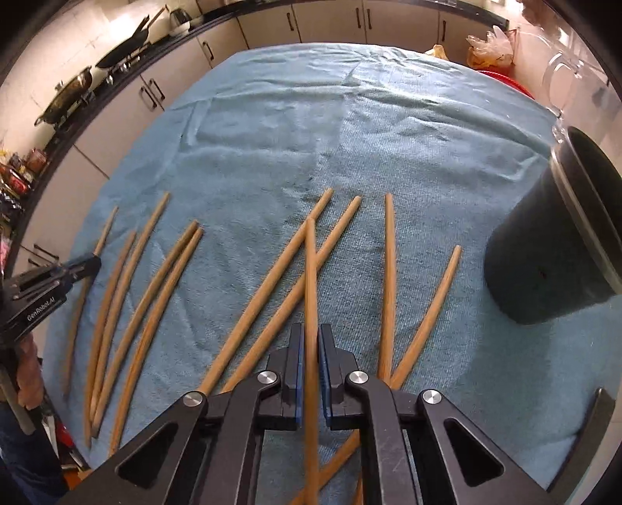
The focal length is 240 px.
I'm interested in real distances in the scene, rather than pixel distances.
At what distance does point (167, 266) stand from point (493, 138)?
32.0 centimetres

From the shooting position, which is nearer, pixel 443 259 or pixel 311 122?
pixel 443 259

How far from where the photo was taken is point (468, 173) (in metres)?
0.149

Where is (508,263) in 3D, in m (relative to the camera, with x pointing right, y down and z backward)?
(0.112, -0.003, -0.097)

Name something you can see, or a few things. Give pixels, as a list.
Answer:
- dark cup (544,249)

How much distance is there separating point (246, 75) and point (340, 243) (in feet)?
1.053

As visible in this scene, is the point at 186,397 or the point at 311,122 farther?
the point at 311,122

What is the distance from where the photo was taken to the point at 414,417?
2.45 inches

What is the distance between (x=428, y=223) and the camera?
0.141 meters

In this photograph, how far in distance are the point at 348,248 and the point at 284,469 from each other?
0.469 feet

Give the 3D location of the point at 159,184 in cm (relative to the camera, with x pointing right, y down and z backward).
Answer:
(-15.3, -8.8, -20.3)

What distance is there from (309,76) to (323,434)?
0.360m

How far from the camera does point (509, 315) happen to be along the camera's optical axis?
108 millimetres

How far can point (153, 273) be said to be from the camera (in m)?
0.164

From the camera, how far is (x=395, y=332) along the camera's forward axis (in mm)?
123

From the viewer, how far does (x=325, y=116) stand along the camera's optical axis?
194 mm

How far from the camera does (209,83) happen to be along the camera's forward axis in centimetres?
28.3

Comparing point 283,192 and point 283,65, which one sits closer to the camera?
point 283,192
